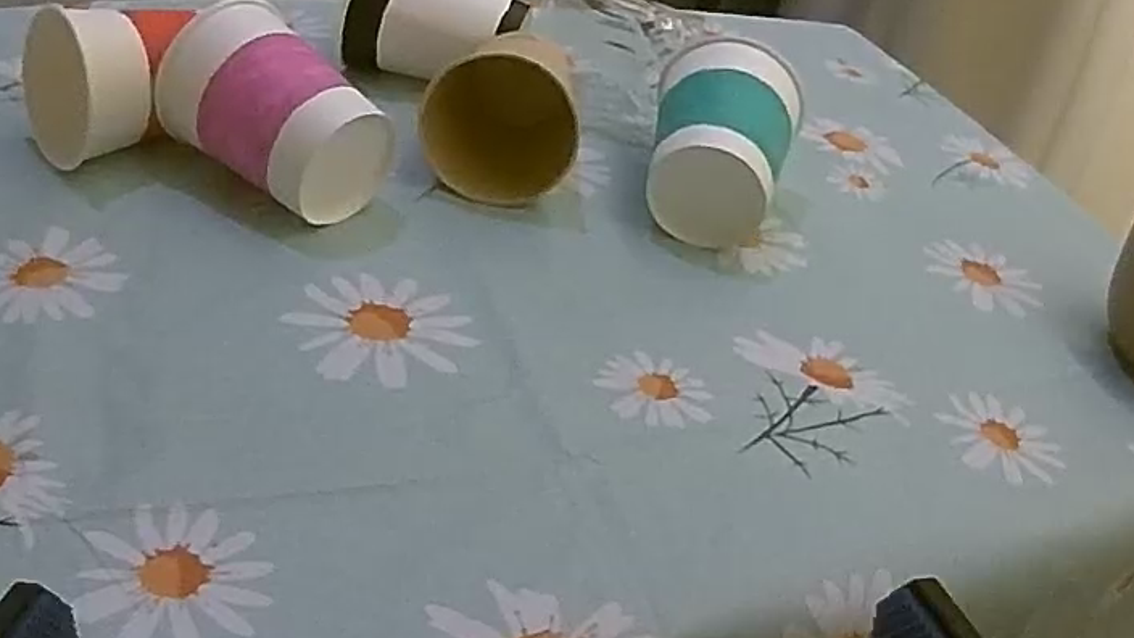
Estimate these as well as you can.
1. how wide would u say the pink cup seen at (247, 92) is
Approx. 5.9cm
2. Say the depth of the teal-banded cup seen at (730, 107).
Approx. 42.6cm
